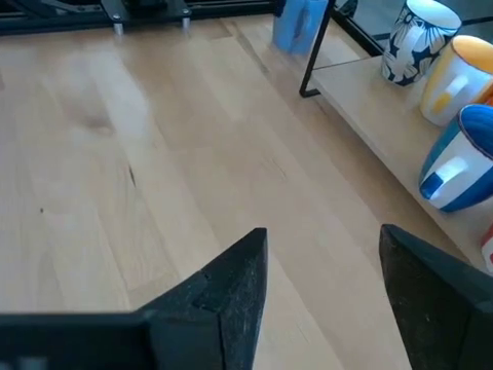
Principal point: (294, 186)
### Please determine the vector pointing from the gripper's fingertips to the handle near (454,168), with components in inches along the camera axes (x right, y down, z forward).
(5.7, -1.4, 8.3)

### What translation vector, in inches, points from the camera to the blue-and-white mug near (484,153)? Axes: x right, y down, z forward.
(6.9, -1.2, 12.1)

